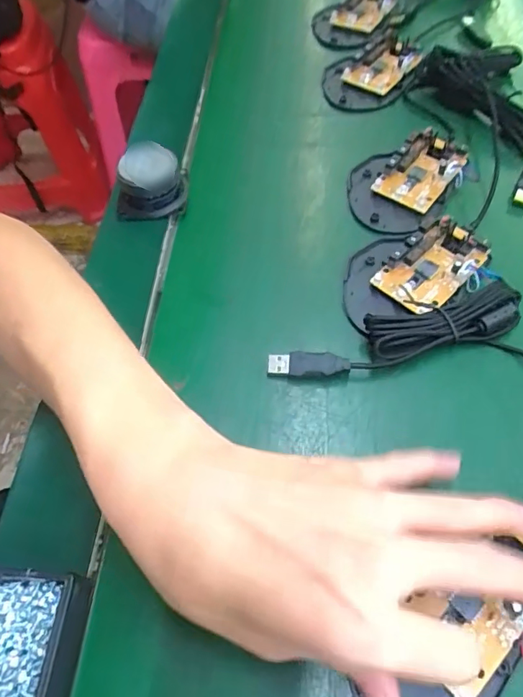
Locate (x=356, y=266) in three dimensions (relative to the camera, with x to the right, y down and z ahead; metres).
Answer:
(0.063, -0.054, 0.322)

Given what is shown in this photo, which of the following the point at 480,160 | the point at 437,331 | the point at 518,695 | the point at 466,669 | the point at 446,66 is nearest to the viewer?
the point at 466,669

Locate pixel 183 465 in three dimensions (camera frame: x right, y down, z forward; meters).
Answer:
(-0.030, 0.045, 0.185)

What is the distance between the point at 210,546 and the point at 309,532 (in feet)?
0.116

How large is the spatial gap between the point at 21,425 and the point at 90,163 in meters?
0.673

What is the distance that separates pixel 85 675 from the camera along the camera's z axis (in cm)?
21.2

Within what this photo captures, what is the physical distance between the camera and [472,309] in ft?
0.934

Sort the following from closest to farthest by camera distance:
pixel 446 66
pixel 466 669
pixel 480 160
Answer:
pixel 466 669
pixel 480 160
pixel 446 66

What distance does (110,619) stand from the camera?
22.3 cm

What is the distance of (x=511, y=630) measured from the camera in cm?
20.5

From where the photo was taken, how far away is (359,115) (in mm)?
415

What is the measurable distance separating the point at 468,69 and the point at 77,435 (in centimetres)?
44.1

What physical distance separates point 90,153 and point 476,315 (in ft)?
3.946

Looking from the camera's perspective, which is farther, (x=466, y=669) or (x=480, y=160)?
(x=480, y=160)

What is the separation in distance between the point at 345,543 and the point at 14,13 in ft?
3.975

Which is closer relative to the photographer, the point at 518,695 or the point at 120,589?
the point at 518,695

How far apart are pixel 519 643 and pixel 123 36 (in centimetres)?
107.2

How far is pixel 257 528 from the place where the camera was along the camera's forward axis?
17.2cm

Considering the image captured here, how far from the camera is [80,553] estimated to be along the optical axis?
0.788 feet

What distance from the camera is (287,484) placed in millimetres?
185

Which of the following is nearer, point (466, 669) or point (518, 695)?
point (466, 669)

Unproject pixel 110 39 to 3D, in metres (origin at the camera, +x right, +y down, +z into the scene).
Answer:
(-0.291, -0.595, 0.934)

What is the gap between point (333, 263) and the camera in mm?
329
